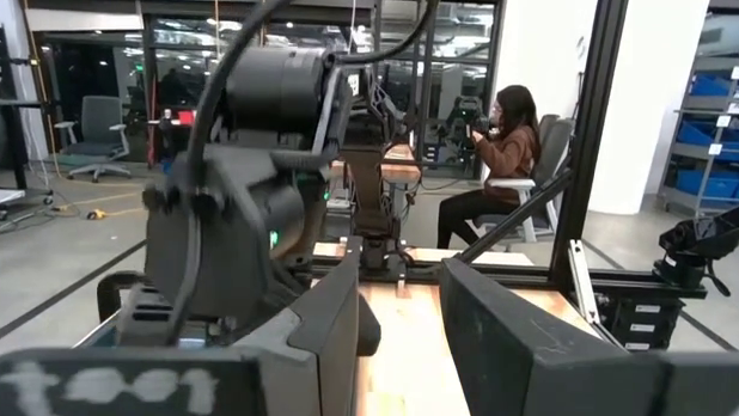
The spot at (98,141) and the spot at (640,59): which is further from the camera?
the spot at (98,141)

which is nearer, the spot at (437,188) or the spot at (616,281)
the spot at (616,281)

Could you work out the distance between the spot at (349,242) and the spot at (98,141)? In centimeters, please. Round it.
502 cm

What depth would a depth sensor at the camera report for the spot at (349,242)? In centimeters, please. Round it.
86 cm

